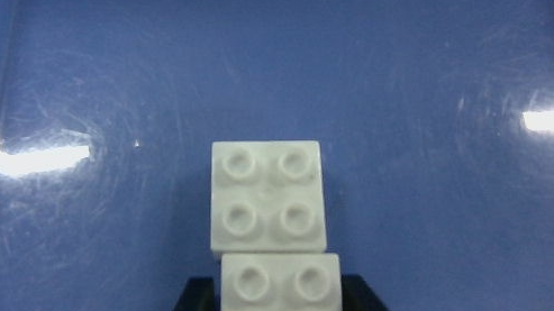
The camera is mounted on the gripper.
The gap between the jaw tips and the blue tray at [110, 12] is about 4.7in.
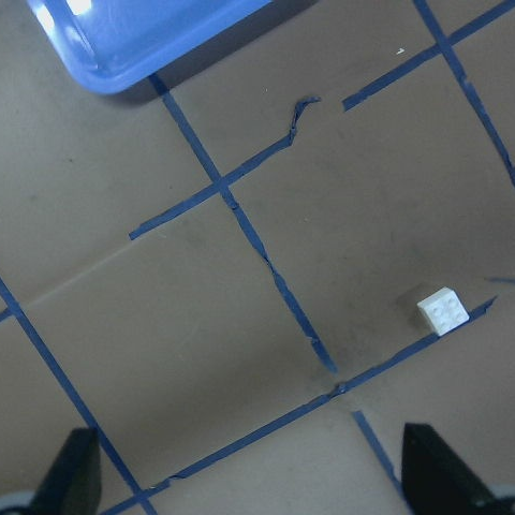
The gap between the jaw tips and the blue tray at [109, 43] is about 16.1in.
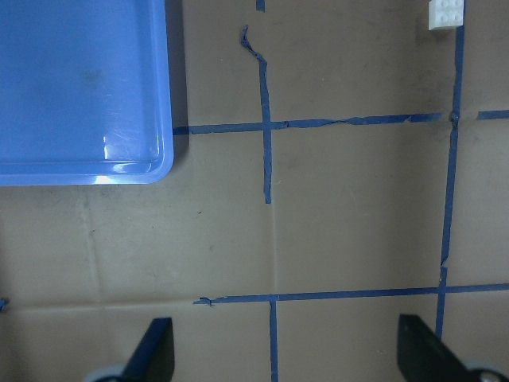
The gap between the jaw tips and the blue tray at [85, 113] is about 16.2in.
